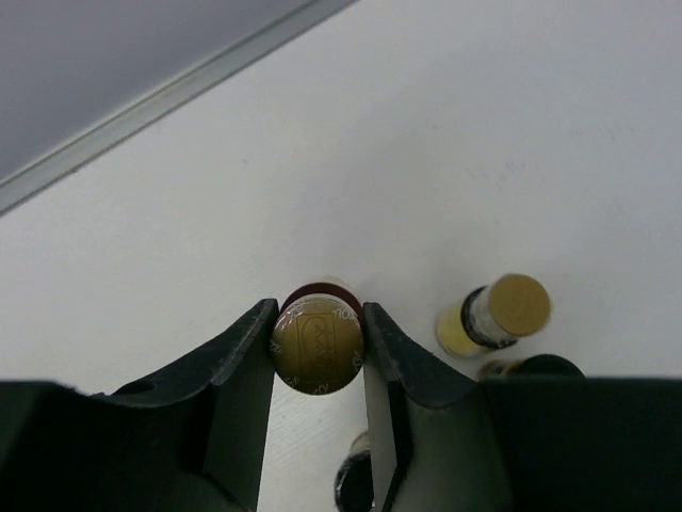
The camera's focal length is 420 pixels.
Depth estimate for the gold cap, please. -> Roughly 11.6 cm from the viewpoint.
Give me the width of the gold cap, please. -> About 2.6 cm across.
